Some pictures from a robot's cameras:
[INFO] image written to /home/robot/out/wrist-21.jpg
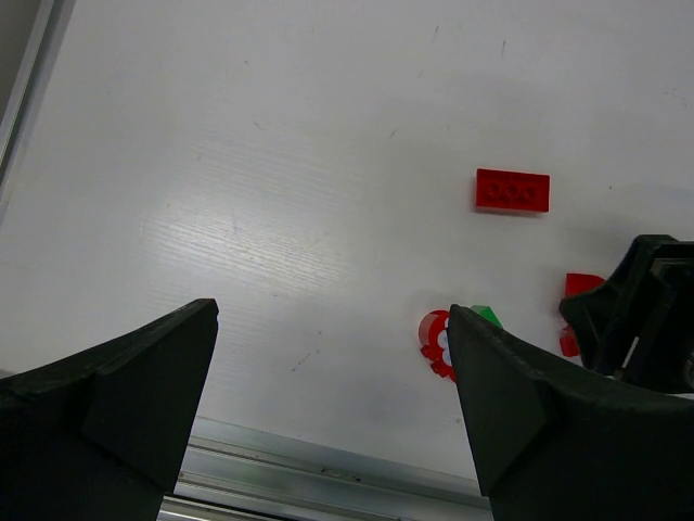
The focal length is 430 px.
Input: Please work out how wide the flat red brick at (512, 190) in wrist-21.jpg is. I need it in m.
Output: 0.036m.
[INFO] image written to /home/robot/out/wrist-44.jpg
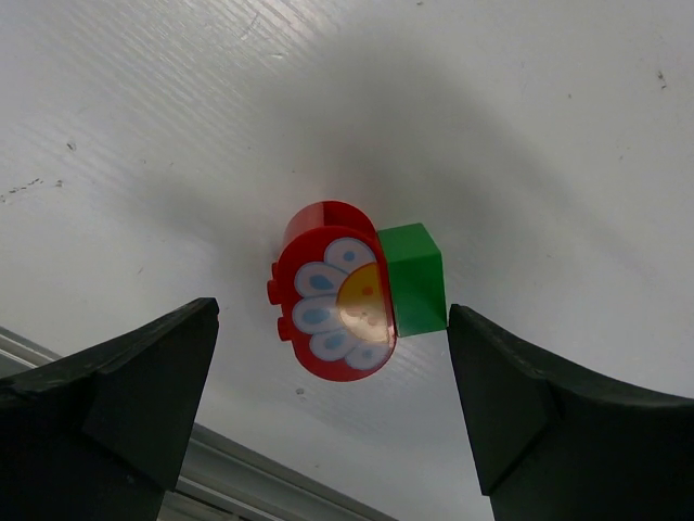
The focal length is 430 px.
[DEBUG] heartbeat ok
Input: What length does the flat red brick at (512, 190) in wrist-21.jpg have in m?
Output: 0.064m.
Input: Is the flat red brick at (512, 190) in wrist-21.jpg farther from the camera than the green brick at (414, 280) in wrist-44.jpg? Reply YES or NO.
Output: YES.
